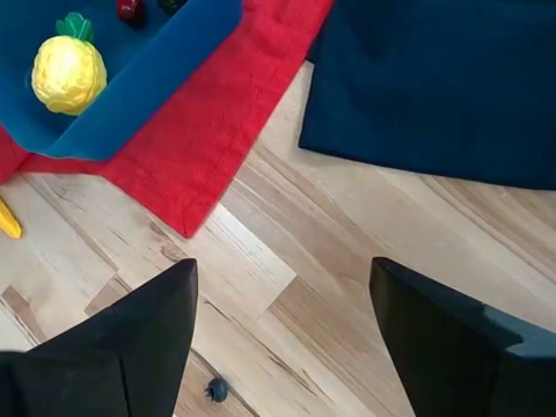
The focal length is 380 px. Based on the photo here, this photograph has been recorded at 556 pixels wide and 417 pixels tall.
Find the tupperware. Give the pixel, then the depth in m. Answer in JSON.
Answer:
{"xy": [96, 116], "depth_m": 0.227}

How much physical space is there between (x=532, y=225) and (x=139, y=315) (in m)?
0.250

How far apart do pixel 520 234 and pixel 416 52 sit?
0.440 feet

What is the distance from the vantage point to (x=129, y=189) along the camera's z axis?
279 mm

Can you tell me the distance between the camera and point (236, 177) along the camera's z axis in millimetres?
269

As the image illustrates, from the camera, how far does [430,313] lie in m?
0.077

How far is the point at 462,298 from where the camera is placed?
0.263 ft

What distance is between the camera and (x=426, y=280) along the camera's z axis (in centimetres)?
9.0

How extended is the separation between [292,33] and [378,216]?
0.478ft

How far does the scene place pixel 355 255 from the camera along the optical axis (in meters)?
0.252

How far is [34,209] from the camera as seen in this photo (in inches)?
11.36

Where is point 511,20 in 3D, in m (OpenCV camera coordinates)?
(0.150, -0.121, 0.251)

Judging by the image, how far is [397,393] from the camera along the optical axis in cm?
23.9

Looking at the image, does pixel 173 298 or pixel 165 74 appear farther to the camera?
pixel 165 74

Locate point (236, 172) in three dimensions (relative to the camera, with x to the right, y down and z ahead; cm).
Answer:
(-3.0, -2.6, 26.9)

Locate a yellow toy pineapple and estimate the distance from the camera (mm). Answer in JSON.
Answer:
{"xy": [68, 72], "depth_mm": 242}

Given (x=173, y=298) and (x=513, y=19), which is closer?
(x=173, y=298)

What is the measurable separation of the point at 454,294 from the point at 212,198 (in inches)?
8.15
